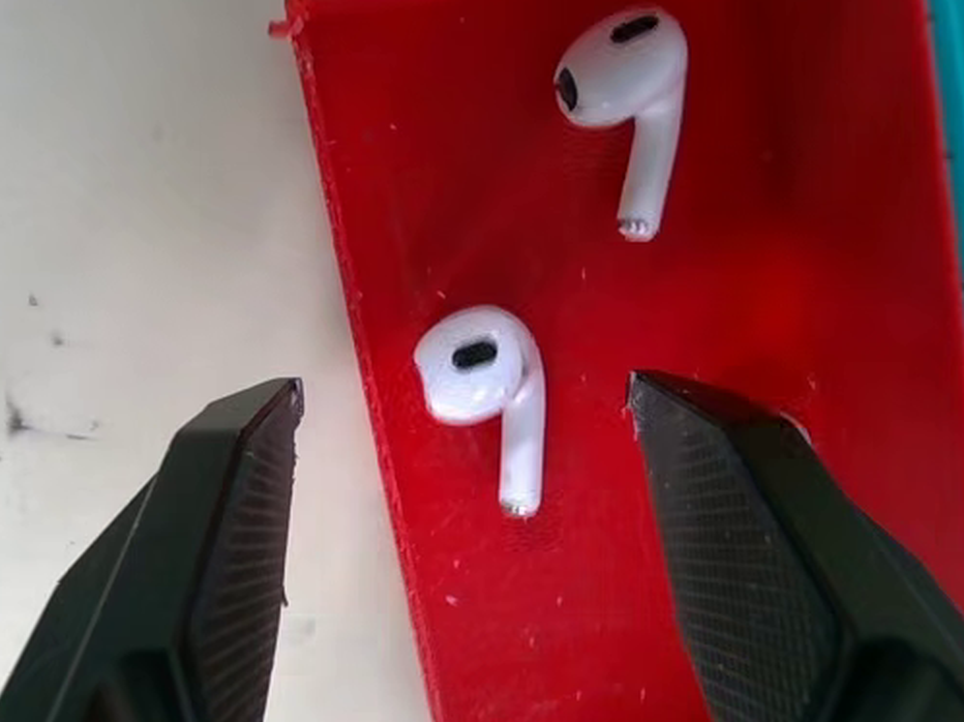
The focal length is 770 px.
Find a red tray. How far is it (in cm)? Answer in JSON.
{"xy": [788, 372], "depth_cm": 14.3}
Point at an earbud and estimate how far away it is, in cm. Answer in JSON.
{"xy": [484, 376], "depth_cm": 12.0}
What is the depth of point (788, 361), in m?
0.143
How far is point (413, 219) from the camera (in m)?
0.132
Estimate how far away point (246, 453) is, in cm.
7.7
